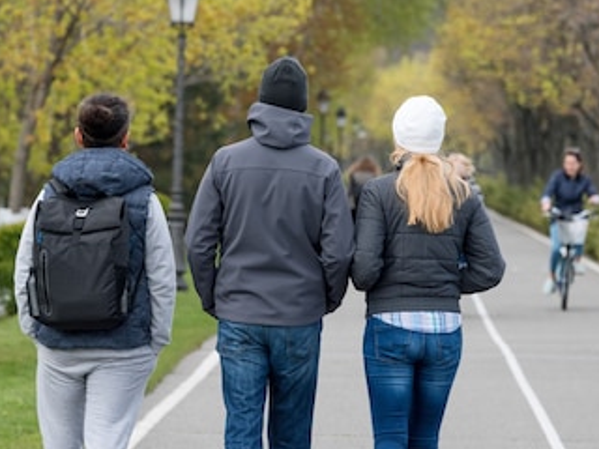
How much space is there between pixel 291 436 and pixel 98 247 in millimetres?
1067

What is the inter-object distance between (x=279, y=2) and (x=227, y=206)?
35.2 m

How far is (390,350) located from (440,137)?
2.88ft

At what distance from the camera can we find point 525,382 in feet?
56.5

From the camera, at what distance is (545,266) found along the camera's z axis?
3856 centimetres

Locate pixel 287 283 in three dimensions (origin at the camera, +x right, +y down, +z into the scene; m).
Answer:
(-0.05, 0.23, 8.34)

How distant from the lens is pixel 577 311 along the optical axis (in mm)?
26697

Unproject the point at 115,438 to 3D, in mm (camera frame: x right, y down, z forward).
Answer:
(-726, 844, 8570)

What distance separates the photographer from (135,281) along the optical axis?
8.47 m

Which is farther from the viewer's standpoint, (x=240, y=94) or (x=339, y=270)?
(x=240, y=94)

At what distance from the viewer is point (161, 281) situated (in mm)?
8511

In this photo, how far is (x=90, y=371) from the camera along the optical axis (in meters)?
8.59

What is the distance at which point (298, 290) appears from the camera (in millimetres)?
8352

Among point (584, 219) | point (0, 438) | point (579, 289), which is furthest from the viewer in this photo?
point (579, 289)

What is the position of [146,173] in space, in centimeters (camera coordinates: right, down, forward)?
(-60, -20, 860)

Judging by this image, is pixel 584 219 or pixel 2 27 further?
pixel 2 27

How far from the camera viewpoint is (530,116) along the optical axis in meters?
77.4

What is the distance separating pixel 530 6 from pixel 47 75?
2134cm

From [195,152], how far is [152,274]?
49.3 meters

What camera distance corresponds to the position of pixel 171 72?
138 feet

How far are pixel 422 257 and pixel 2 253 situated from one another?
1845 centimetres

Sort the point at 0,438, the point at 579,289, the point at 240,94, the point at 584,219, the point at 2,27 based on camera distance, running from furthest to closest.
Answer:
the point at 240,94, the point at 2,27, the point at 579,289, the point at 584,219, the point at 0,438

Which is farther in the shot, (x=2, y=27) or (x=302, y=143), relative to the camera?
(x=2, y=27)
